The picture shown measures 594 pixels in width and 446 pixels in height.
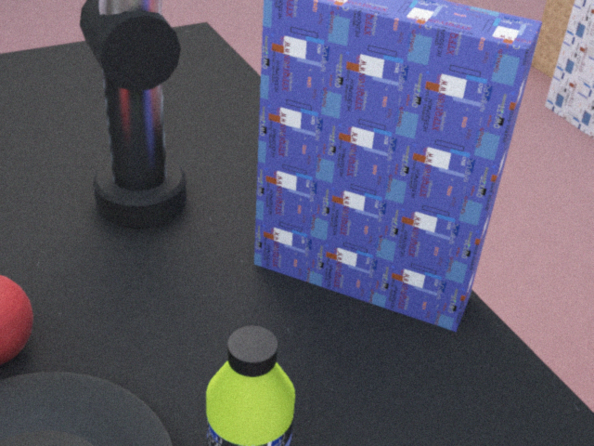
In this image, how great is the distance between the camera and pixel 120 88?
2.361ft

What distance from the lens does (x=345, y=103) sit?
62.3cm

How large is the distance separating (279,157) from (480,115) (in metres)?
0.180

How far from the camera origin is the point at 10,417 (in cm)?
59.6

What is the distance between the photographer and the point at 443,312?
702 mm

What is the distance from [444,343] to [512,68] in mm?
259

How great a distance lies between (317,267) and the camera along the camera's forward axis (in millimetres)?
733

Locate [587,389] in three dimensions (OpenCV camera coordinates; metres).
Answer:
(0.683, 0.392, 1.861)

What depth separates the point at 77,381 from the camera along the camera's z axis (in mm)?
616

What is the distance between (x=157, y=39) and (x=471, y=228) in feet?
1.029

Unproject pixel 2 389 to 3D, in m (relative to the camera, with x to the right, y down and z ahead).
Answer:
(-0.226, 0.128, 0.606)

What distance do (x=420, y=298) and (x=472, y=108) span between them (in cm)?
19.5

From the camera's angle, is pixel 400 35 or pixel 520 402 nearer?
pixel 400 35

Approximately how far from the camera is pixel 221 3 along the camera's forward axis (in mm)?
3527

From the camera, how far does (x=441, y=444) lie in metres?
0.612

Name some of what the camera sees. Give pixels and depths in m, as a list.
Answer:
- box (385, 145): 0.630 m

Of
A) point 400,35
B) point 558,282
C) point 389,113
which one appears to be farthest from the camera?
point 558,282

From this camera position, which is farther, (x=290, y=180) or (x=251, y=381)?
(x=290, y=180)
